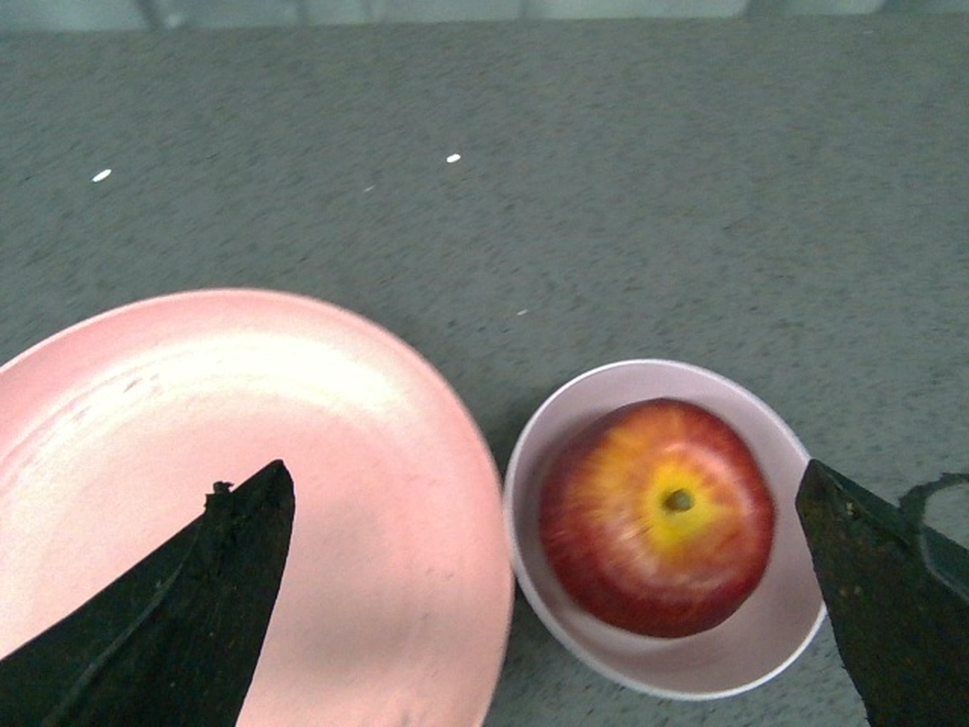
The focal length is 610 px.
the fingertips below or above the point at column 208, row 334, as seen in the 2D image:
below
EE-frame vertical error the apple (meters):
down by 0.07
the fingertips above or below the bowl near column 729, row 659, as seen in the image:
above
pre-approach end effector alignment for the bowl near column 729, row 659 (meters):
right by 0.08; down by 0.12
